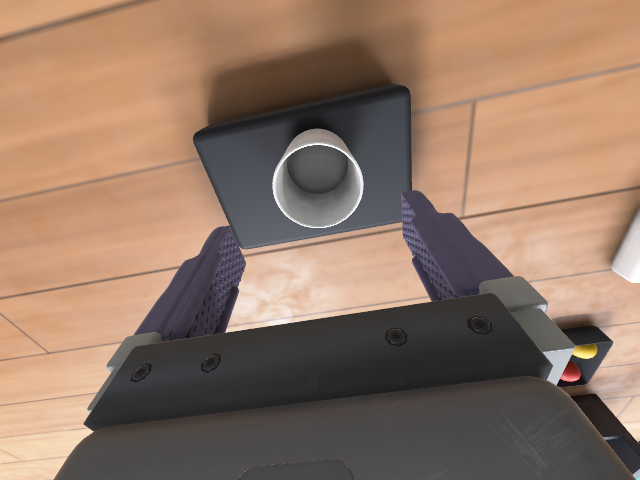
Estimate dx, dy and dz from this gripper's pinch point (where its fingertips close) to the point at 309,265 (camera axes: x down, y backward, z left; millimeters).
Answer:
(38, -185, 12)

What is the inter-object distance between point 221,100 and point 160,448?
0.836 ft

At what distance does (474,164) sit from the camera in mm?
271

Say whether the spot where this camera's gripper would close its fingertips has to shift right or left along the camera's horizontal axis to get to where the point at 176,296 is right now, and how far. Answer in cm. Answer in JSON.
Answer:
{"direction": "left", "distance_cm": 5.4}

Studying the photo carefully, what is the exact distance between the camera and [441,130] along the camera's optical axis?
0.830 feet

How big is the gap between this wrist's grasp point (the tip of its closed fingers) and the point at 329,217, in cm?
4.8

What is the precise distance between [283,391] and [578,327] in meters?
0.545

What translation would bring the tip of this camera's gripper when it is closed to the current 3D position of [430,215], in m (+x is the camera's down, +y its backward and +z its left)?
(-0.005, 0.038, -0.049)

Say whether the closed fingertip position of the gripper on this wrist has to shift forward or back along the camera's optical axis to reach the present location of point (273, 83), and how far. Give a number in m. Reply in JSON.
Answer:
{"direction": "forward", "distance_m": 0.077}

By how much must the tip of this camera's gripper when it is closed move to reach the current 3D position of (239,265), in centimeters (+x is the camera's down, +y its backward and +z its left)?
(2.0, 0.0, 4.5)

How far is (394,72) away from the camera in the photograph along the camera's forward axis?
227 millimetres

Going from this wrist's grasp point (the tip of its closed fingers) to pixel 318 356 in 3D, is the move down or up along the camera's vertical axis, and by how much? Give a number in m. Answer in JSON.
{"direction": "down", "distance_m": 0.031}

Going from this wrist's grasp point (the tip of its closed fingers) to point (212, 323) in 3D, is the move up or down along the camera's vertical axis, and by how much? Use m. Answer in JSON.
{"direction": "down", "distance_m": 0.041}

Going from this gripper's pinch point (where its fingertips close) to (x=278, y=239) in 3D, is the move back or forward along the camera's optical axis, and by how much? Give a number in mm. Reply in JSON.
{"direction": "forward", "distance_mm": 116}

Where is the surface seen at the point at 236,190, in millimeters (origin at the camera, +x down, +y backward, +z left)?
(-45, -240, 75)

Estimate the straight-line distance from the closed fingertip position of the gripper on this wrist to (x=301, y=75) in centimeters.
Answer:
15.4

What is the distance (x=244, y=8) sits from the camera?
0.668 ft

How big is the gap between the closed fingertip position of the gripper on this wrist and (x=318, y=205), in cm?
6.7

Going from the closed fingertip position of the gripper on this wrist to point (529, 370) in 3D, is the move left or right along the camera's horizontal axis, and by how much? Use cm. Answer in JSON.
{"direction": "right", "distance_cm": 3.9}

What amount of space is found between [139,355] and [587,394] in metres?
0.770
